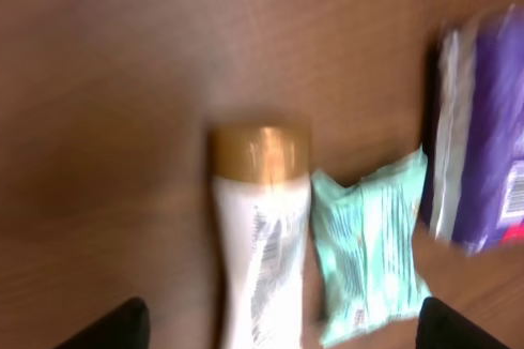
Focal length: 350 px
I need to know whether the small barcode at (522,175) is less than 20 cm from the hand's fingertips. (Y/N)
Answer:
Y
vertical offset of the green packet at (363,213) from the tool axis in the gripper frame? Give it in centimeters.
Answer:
2.2 cm down
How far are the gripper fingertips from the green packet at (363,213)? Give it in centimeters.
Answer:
10.9 cm
